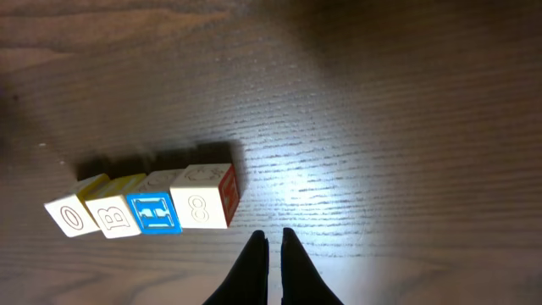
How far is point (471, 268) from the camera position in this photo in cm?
17.9

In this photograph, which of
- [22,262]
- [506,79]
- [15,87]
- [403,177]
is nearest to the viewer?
[506,79]

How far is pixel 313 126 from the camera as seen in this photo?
160 millimetres

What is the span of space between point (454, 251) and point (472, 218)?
0.027m

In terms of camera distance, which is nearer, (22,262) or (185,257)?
(185,257)

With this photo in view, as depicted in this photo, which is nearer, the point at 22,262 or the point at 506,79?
the point at 506,79

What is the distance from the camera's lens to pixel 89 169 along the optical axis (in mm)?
203

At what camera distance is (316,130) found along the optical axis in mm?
161

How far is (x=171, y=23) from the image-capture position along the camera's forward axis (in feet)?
0.495

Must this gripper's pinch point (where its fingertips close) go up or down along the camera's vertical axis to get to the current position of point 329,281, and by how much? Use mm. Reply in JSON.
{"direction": "down", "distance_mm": 63}

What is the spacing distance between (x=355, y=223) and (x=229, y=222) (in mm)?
83

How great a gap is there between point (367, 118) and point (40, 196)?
25.8cm

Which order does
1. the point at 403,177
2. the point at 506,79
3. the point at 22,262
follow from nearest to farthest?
the point at 506,79 < the point at 403,177 < the point at 22,262

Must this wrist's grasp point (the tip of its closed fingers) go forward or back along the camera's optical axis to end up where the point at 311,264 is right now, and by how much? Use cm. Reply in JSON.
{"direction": "back", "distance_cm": 2.6}

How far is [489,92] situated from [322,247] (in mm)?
135

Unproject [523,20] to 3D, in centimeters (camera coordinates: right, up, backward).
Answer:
(11.5, 5.9, -12.3)

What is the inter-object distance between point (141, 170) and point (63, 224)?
0.063m

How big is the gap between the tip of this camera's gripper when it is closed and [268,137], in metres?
0.085

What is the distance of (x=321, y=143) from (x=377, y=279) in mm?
112

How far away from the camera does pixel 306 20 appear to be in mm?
139

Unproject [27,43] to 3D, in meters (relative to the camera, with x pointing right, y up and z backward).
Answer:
(-0.151, 0.068, -0.171)

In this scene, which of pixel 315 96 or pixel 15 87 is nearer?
pixel 315 96

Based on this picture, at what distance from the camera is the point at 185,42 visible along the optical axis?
0.505 feet

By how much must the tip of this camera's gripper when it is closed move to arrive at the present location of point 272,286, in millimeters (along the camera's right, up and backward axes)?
(3, -73, -123)

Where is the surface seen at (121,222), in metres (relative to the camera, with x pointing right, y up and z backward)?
(-0.094, -0.046, -0.175)

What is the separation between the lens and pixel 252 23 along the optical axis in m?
0.144

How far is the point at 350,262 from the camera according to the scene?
0.638 feet
